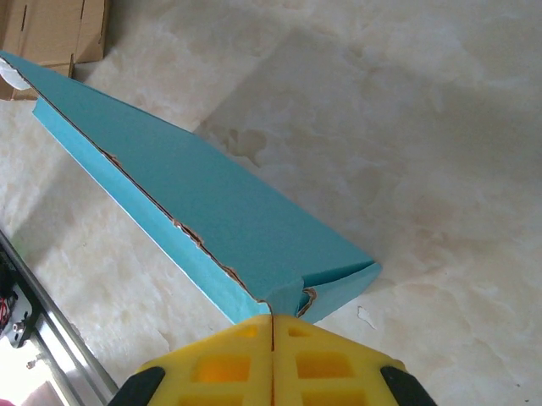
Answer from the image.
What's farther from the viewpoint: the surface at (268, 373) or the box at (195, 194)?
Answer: The box at (195, 194).
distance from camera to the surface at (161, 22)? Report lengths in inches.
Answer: Approx. 13.4 inches.
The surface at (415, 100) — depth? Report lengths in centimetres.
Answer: Approx. 21.7 centimetres.
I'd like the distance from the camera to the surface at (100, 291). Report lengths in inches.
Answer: Approx. 14.0 inches.
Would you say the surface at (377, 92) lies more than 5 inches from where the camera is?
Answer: Yes.
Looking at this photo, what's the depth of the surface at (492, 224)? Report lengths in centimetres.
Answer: Approx. 19.2 centimetres.
